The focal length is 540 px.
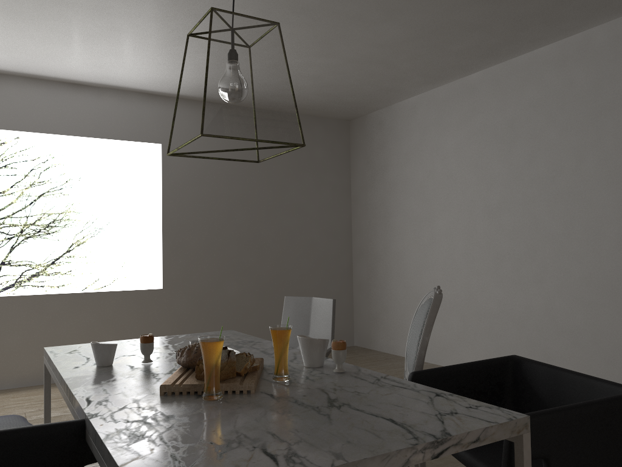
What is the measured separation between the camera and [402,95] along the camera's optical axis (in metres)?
4.85

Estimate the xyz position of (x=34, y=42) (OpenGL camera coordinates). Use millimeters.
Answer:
(-1808, 1244, -3520)

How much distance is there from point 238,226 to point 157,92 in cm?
138

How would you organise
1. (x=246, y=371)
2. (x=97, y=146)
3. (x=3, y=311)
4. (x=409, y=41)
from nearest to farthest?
(x=246, y=371), (x=409, y=41), (x=3, y=311), (x=97, y=146)

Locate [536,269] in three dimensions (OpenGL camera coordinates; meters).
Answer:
(1.58, -0.25, -3.78)

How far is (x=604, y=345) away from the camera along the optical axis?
3.36m

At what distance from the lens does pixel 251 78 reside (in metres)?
1.46

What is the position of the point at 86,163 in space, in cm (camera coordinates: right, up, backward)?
(-198, 62, -476)

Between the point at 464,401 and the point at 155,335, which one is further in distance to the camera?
the point at 155,335

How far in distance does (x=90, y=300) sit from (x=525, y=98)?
12.1ft

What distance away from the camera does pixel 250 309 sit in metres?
5.07

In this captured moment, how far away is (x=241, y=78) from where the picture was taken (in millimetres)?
1449

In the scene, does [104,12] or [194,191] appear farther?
[194,191]

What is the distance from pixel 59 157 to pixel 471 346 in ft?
12.5

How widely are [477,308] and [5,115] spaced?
3.93 metres

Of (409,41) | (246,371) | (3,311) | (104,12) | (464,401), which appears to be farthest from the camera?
(3,311)

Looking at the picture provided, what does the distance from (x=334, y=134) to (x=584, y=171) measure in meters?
2.72

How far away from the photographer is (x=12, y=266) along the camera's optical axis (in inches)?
175

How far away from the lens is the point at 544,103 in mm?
3730

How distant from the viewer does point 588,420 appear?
4.43ft

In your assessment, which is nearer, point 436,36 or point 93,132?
point 436,36

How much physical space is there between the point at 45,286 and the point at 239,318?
1.68m

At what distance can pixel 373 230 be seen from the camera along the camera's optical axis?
17.6 feet
